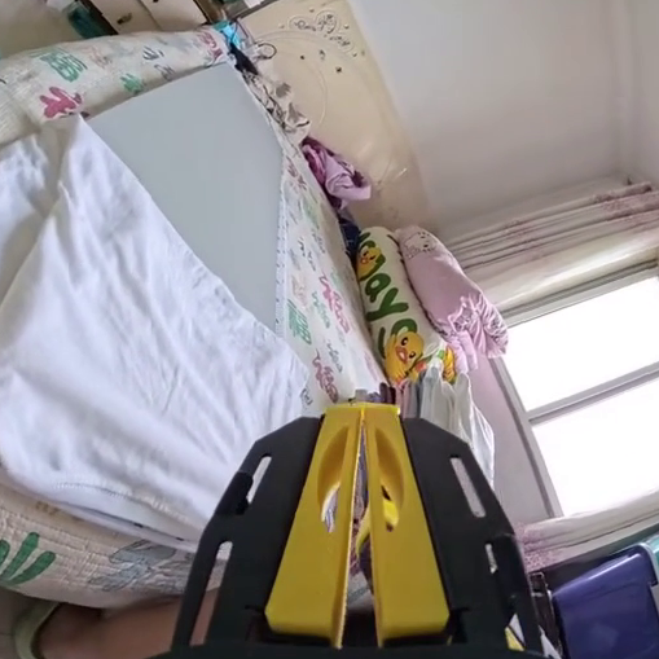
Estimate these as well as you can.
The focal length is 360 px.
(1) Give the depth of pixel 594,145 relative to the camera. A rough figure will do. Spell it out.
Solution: Two hundred twenty-four centimetres.
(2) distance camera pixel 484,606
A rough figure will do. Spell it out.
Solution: Five centimetres.
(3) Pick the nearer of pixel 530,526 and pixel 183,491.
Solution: Pixel 183,491.
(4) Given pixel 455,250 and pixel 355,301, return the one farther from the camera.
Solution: Pixel 455,250.
